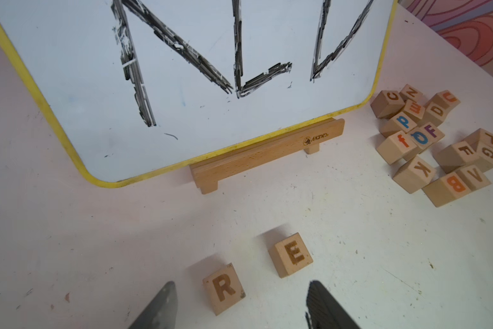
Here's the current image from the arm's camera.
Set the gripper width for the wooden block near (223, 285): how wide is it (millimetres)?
29mm

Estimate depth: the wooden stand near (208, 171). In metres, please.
0.207m

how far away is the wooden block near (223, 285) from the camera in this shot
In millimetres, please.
187mm

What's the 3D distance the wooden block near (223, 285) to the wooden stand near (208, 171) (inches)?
3.8in

